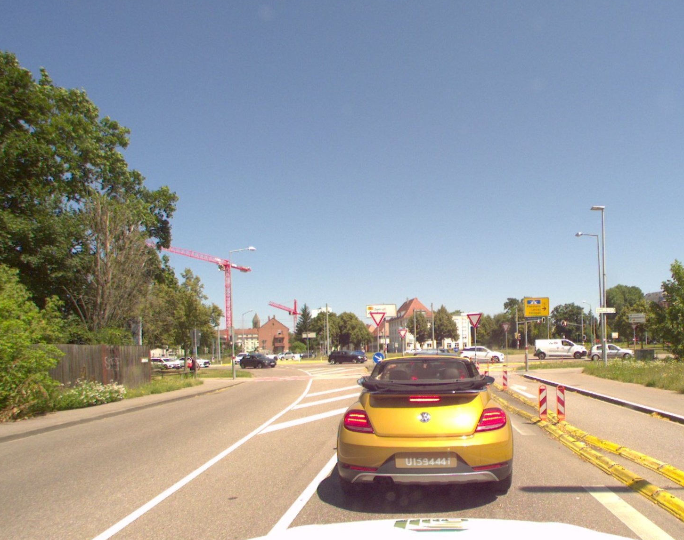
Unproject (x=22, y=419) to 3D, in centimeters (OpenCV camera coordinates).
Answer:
(-807, 394, 1307)

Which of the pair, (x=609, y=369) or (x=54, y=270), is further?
(x=54, y=270)

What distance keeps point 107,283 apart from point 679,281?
28122 millimetres

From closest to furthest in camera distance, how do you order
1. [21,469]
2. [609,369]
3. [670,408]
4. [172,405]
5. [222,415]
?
1. [21,469]
2. [670,408]
3. [222,415]
4. [172,405]
5. [609,369]

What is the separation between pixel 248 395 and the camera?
18071 mm

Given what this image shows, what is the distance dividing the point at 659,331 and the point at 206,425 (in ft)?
77.3

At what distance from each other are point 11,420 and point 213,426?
594cm

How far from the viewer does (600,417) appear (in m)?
8.48

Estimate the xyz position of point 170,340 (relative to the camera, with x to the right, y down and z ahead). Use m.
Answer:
(-15.35, 6.81, 45.60)

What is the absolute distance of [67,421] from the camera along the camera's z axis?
40.7 feet

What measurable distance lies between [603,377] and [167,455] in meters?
16.5

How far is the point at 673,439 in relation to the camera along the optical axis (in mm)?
6079

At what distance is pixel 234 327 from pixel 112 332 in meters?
12.8

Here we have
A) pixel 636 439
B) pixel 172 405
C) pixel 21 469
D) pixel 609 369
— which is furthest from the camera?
pixel 609 369

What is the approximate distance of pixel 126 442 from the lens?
898 cm

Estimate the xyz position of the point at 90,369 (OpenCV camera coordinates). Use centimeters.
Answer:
(-868, 363, 1777)

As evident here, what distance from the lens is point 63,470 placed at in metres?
6.99

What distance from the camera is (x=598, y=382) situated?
15175 millimetres

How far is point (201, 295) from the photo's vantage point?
4195cm

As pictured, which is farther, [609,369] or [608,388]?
[609,369]

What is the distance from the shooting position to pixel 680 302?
70.8ft

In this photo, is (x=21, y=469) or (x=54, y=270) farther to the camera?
(x=54, y=270)

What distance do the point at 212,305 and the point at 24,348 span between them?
26048 millimetres
